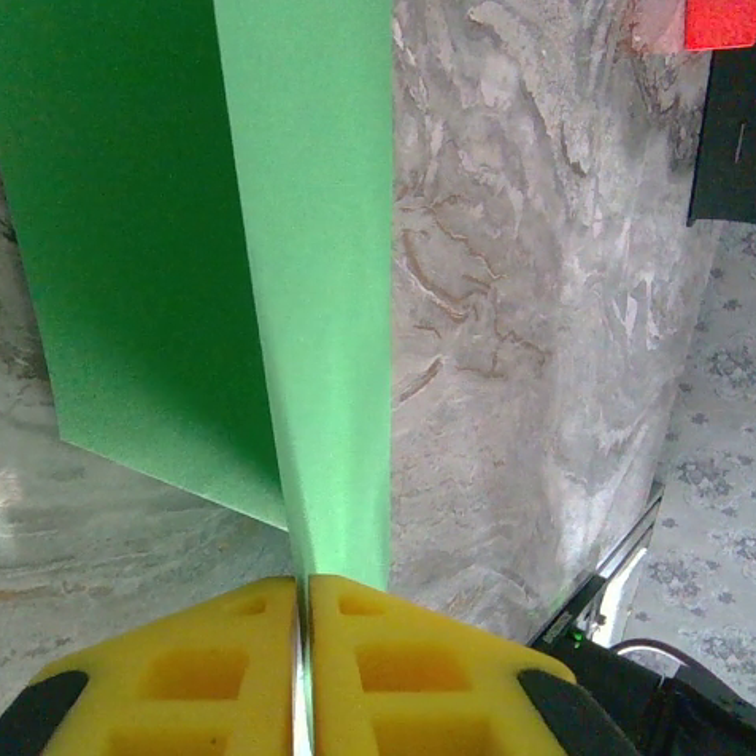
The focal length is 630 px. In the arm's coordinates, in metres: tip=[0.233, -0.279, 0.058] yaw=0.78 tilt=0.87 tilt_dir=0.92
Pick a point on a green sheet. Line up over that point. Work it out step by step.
Green sheet: at (200, 223)
Spot straight below the gripper: (126, 507)
Error right in the picture: about -0.009 m, ignoring height (the point only appears right of the landing spot because of the viewpoint)
Error up in the picture: about 0.057 m
Picture right, in the arm's axes = (cos(yaw), sin(yaw)) = (cos(0.78), sin(0.78)) = (0.711, 0.703)
Picture up, in the arm's axes = (-sin(yaw), cos(yaw)) = (-0.703, 0.711)
Move = error right * picture right + error up * picture up = -0.009 * (0.711, 0.703) + 0.057 * (-0.703, 0.711) = (-0.046, 0.034) m
New position = tip + move = (0.233, -0.279) + (-0.046, 0.034) = (0.187, -0.245) m
Length of the move = sqrt((-0.046)^2 + 0.034^2) = 0.057 m
Lined up before moving (within 0.02 m)? 0.057 >= 0.02, so no
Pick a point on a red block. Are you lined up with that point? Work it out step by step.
Red block: at (723, 21)
Spot straight below the gripper: (126, 507)
Error right in the picture: about 0.327 m
Error up in the picture: about 0.123 m
Picture right, in the arm's axes = (cos(yaw), sin(yaw)) = (cos(0.78), sin(0.78)) = (0.711, 0.703)
Picture up, in the arm's axes = (-sin(yaw), cos(yaw)) = (-0.703, 0.711)
Move = error right * picture right + error up * picture up = 0.327 * (0.711, 0.703) + 0.123 * (-0.703, 0.711) = (0.146, 0.317) m
New position = tip + move = (0.233, -0.279) + (0.146, 0.317) = (0.379, 0.038) m
Length of the move = sqrt(0.146^2 + 0.317^2) = 0.349 m
Lined up (within 0.02 m)? 0.349 >= 0.02, so no
